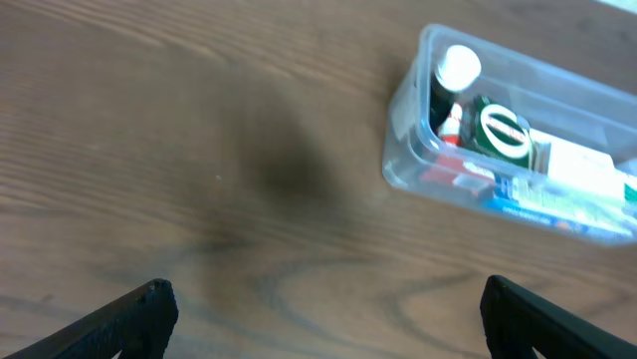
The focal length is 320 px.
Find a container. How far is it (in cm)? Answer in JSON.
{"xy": [575, 110], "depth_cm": 34.4}
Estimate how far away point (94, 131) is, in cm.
27.9
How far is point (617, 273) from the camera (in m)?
0.36
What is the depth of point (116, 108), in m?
0.29
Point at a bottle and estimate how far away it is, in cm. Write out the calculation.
Position in the image: (456, 73)
Opposite edges: (432, 75), (458, 95)
Span in the image = sqrt((458 - 432)^2 + (95 - 75)^2) = 33 px
Actual span: about 2.7 cm
Depth = focal length * actual span / span in the image = 320 * 2.7 / 33 = 26.2 cm
